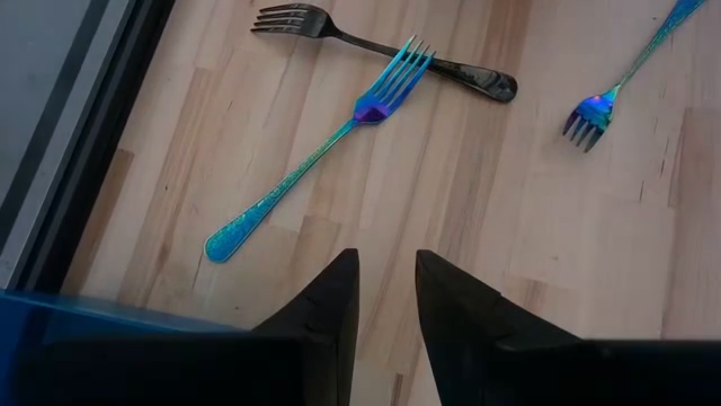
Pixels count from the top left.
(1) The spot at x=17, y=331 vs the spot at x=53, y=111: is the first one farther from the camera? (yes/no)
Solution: no
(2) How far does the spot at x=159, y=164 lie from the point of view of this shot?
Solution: 267 mm
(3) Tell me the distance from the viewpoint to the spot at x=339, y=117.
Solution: 263 mm
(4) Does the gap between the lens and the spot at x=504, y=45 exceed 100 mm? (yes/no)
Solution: yes
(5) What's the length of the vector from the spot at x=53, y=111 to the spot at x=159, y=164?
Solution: 93 mm
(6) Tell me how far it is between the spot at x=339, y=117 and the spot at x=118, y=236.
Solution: 179 mm
